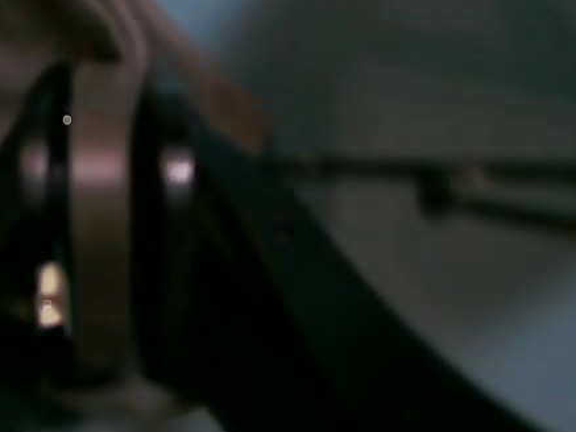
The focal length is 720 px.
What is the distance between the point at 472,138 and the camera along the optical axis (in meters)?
0.134

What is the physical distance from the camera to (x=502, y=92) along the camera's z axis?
0.435 ft

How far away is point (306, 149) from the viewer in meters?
0.134

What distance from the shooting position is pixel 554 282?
140 millimetres

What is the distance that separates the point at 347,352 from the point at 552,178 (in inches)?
3.21

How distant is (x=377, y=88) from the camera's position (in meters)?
0.132

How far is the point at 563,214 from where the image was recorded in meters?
0.138

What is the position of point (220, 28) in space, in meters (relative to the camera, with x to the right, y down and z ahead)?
(-0.012, -0.034, 0.129)

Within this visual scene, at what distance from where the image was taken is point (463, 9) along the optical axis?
0.129 m

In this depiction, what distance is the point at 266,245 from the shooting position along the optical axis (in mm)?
79

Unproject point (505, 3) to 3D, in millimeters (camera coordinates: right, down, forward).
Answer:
(35, -36, 129)

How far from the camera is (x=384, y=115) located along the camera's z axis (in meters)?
0.133

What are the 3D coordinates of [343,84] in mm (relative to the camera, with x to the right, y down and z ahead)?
(9, -23, 132)
